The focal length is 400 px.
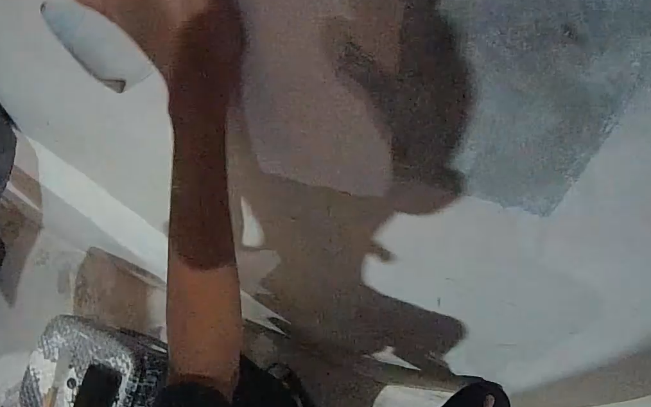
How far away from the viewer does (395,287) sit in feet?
1.504

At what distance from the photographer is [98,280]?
1.138 metres

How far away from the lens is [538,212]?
26.4 cm

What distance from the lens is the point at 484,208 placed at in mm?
289

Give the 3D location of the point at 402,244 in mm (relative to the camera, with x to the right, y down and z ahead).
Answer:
(76, 39, 382)

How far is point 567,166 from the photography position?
0.220 meters

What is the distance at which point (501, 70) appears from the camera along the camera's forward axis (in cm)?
18.8

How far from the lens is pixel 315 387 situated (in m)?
1.020

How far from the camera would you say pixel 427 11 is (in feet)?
0.583

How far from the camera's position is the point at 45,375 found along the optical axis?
612 millimetres

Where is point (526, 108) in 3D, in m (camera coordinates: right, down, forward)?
(0.117, -0.055, 0.202)

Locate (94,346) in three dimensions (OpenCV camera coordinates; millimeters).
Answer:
(-464, 291, 666)
